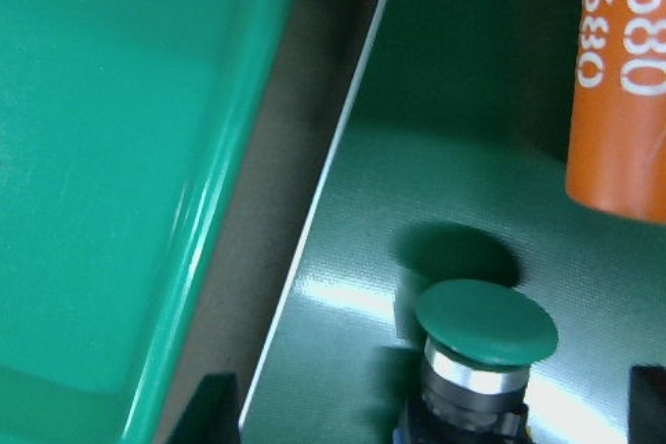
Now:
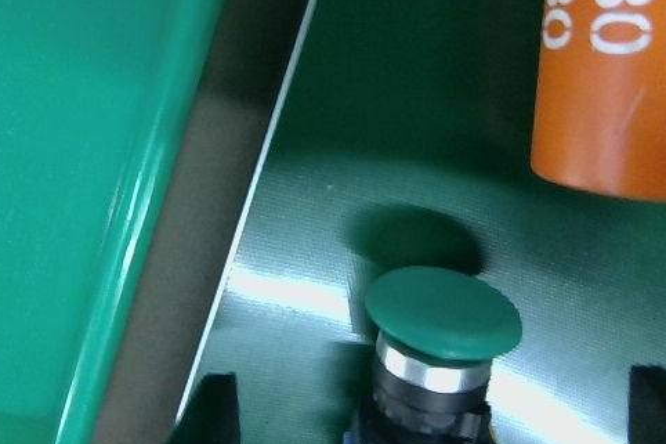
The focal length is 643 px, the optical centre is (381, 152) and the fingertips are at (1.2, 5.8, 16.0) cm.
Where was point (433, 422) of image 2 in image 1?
[477, 420]
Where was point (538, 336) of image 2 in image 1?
[571, 344]
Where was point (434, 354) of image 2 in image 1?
[478, 359]
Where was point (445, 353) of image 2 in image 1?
[488, 358]
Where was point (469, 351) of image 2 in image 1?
[509, 357]
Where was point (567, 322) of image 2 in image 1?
[598, 332]
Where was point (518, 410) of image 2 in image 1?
[550, 413]
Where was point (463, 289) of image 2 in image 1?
[503, 301]
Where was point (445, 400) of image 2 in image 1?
[488, 401]
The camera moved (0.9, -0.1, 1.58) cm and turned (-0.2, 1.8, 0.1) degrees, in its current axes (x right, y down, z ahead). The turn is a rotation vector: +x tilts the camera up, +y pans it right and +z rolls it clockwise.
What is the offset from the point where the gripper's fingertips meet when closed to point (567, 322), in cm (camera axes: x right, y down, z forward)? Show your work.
In image 1: (598, 332)
Lens distortion: small
Without the rotation = (598, 332) rotated by (0.2, -1.8, -0.1) degrees = (576, 327)
Parallax in x = 576 − 567 = 9 px, too small to triangulate
Depth by eye ≈ 17.2 cm
Right of the camera = (x − centre x) × depth ÷ focal length = (567 − 381) × 17.2 ÷ 643 = 5.0 cm
Down from the camera = (y − centre y) × depth ÷ focal length = (322 − 152) × 17.2 ÷ 643 = 4.5 cm
From the fingertips = (right, down, depth) − fingertips = (5.0, 4.5, 17.2) − (1.2, 5.8, 16.0) = (3.8, -1.3, 1.2) cm
Would the fingertips close on that exact spot? maybe
